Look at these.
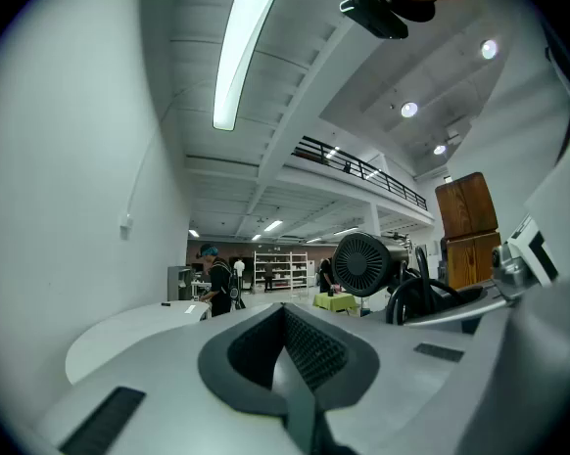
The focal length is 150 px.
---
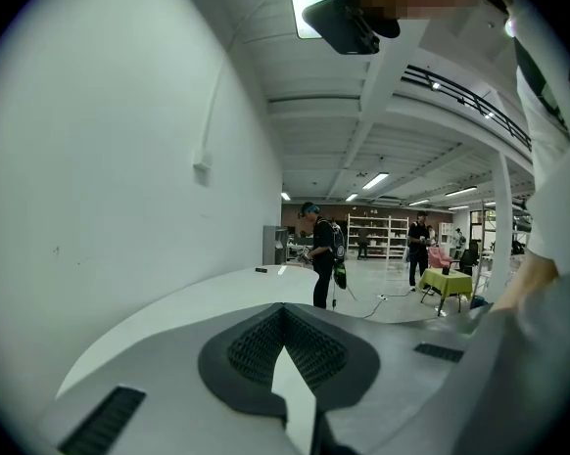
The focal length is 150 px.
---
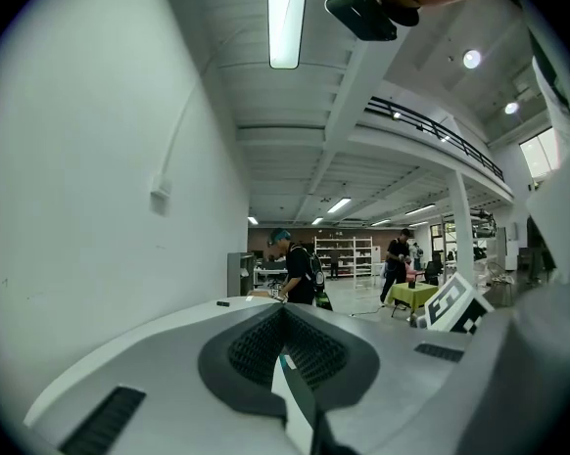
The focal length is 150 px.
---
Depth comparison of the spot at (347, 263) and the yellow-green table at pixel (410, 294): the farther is the spot at (347, 263).
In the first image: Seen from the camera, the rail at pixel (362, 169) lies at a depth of 11.6ft.
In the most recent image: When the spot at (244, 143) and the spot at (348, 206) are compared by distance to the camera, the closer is the spot at (244, 143).
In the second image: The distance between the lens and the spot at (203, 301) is 1.5ft.
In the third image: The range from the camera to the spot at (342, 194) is 11.9ft.
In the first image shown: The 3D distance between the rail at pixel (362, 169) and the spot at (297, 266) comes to 12.9ft.
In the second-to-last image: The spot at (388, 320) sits 5.6ft from the camera.
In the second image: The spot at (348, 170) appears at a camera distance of 10.4ft.
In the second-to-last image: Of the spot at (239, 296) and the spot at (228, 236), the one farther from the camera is the spot at (228, 236).
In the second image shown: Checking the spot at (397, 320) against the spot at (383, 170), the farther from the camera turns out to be the spot at (383, 170).
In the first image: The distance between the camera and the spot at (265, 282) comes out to 17.0ft.
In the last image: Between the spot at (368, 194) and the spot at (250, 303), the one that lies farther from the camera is the spot at (368, 194).
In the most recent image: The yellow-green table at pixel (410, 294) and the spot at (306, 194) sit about 9.4ft from each other.
